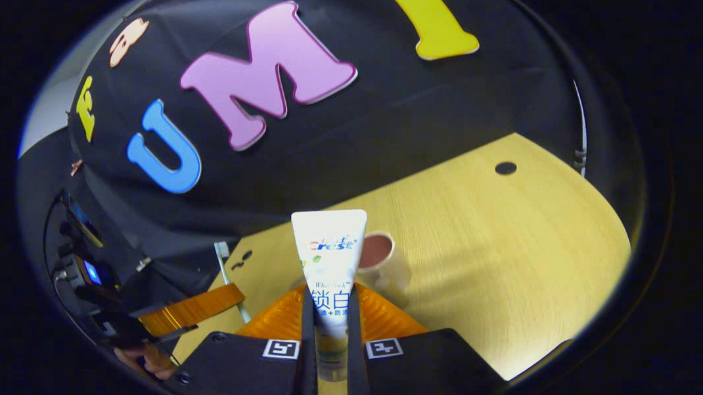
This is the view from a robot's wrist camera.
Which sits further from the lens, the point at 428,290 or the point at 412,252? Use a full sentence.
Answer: For the point at 412,252 versus the point at 428,290, the deeper object is the point at 412,252.
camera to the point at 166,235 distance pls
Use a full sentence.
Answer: In camera coordinates, the point at 166,235 has a depth of 62.1cm.
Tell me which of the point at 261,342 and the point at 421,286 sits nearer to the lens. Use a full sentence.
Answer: Depth-wise, of the point at 261,342 and the point at 421,286, the nearer is the point at 261,342.
